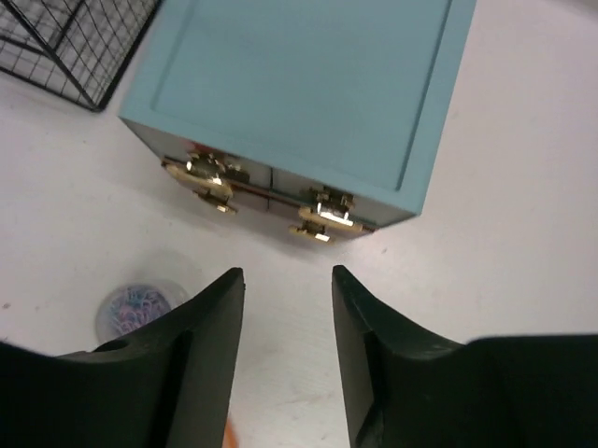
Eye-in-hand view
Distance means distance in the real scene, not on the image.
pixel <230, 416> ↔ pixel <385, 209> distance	22.5 cm.
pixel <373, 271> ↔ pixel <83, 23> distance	35.3 cm.
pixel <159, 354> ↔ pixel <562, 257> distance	40.4 cm.
